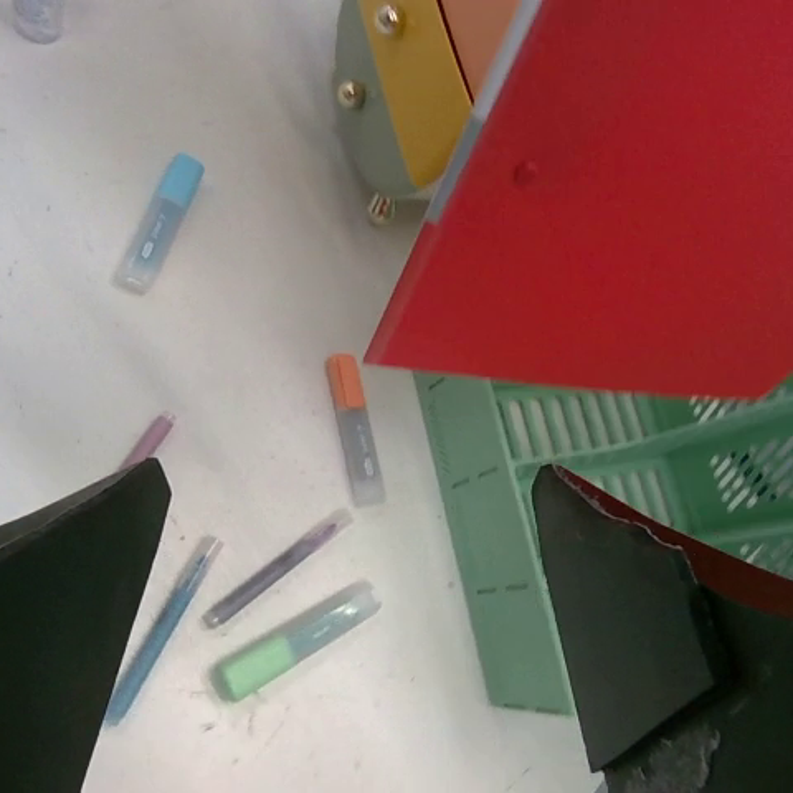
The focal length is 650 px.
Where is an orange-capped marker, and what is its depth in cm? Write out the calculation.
Pixel: (356, 427)
Edge pixels: (339, 354), (370, 505)
Apparent size = √((370 - 339)² + (505 - 354)²) = 154 px
Physical size ≈ 11.5 cm
Distance from the camera = focal length × physical size / apparent size = 650 × 11.5 / 154 = 48.5 cm
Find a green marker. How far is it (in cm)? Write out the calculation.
Pixel: (296, 641)
Edge pixels: (215, 689), (372, 595)
Apparent size = √((372 - 215)² + (689 - 595)²) = 183 px
Physical size ≈ 12.0 cm
Distance from the camera = focal length × physical size / apparent size = 650 × 12.0 / 183 = 42.6 cm
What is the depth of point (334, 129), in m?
0.583
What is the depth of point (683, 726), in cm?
7.8
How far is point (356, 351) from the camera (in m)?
0.520
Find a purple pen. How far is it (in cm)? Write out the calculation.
Pixel: (275, 567)
Edge pixels: (205, 625), (345, 514)
Apparent size = √((345 - 205)² + (625 - 514)²) = 179 px
Physical size ≈ 12.1 cm
Distance from the camera = focal length × physical size / apparent size = 650 × 12.1 / 179 = 43.9 cm
